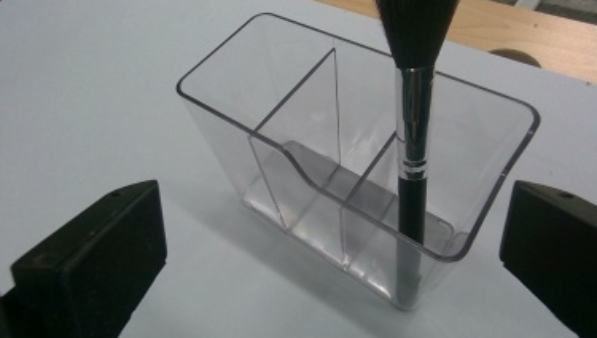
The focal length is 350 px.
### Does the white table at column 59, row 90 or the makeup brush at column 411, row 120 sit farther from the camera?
the white table

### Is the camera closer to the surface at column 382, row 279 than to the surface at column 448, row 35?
yep

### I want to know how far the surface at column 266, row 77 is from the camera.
approx. 18.9 cm

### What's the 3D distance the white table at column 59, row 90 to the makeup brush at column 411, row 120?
approx. 32.8 cm

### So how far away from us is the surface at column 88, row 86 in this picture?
approx. 31.7 cm

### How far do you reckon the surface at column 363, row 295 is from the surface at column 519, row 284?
approx. 8.2 cm

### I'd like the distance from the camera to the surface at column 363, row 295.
approx. 18.8 cm

